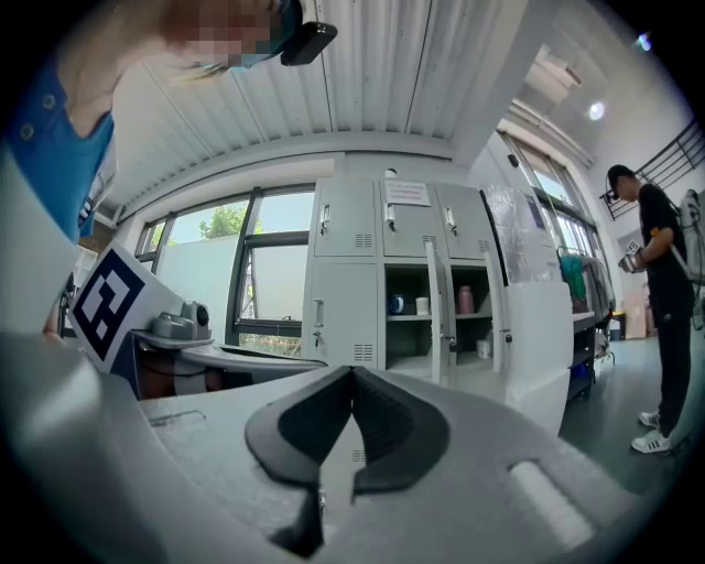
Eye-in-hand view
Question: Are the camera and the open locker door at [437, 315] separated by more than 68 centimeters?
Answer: No.

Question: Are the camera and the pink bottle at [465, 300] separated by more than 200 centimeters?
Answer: No.

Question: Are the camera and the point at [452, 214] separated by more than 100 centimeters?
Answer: No.

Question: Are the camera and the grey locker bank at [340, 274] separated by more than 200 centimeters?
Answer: No.

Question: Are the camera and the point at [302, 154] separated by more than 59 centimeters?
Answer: Yes.

